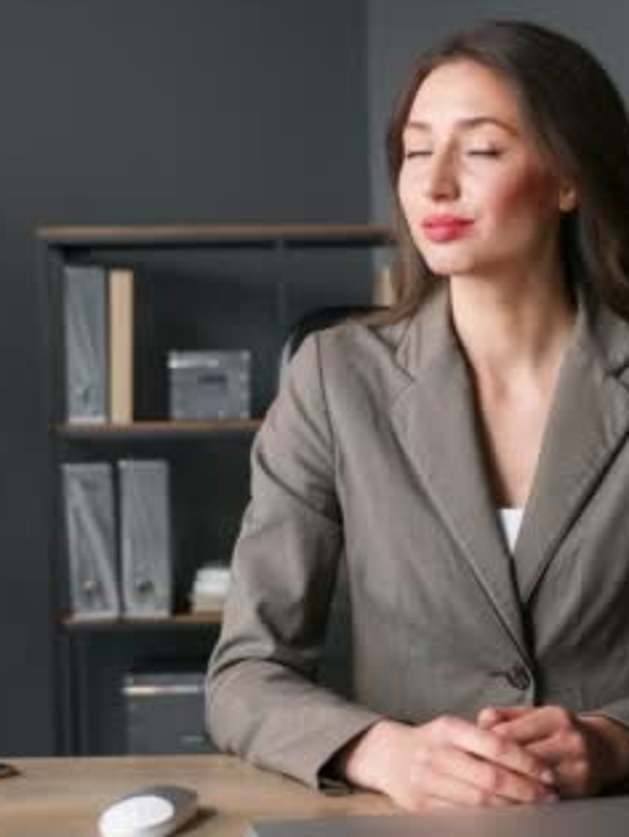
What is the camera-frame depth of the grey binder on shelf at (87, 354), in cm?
428.5
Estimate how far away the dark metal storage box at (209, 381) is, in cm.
438.7
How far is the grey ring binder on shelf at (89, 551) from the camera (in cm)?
429.7
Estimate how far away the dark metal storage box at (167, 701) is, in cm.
432.8
